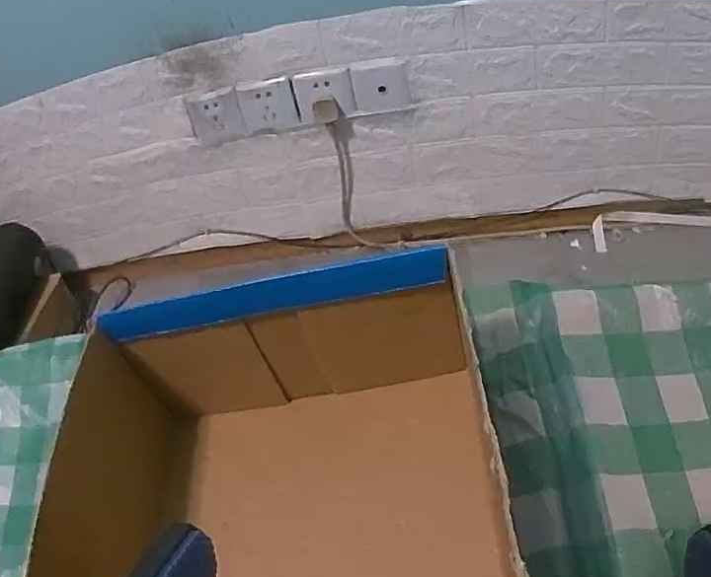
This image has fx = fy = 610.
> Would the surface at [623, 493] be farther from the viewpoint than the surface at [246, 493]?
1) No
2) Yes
1) No
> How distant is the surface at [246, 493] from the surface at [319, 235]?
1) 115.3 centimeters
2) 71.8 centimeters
2) 71.8 centimeters
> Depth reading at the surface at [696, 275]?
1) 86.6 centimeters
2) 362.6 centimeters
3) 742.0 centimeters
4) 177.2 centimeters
1) 86.6 centimeters
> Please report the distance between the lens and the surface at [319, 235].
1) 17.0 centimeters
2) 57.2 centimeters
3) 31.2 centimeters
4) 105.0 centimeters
4) 105.0 centimeters
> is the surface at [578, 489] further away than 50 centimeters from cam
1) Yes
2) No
2) No
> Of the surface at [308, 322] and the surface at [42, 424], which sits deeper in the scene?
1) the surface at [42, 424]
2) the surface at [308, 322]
1) the surface at [42, 424]
